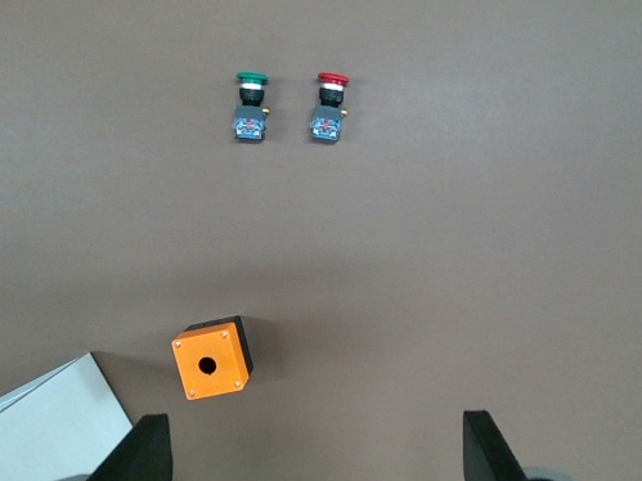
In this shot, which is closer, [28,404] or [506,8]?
[28,404]

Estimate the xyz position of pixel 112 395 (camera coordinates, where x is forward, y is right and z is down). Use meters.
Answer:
(0.684, -0.280, 0.209)

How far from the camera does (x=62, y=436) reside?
561mm

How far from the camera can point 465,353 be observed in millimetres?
647

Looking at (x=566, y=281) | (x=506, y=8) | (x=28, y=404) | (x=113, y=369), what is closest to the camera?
(x=28, y=404)

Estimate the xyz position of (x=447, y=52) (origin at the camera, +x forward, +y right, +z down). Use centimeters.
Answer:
(59.7, 15.4, -23.0)

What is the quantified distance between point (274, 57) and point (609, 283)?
1.683 feet

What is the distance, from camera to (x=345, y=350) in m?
0.660

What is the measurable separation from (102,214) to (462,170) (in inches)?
18.31

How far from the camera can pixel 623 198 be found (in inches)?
23.75

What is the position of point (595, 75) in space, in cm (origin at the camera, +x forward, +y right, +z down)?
(58.6, 33.5, -20.3)

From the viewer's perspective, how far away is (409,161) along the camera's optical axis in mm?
619

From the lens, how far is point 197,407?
0.686 meters

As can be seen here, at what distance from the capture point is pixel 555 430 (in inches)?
25.67

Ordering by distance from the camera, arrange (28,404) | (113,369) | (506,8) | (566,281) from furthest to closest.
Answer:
(113,369) → (566,281) → (506,8) → (28,404)

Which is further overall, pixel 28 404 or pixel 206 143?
pixel 206 143

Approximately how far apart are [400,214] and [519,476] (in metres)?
0.526

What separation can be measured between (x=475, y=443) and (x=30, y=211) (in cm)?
68.5

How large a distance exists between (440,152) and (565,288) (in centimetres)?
24.0

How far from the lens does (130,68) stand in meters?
0.630

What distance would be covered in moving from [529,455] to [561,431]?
5.5 cm

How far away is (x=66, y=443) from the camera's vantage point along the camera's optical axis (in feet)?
1.846

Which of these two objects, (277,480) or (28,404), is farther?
(277,480)
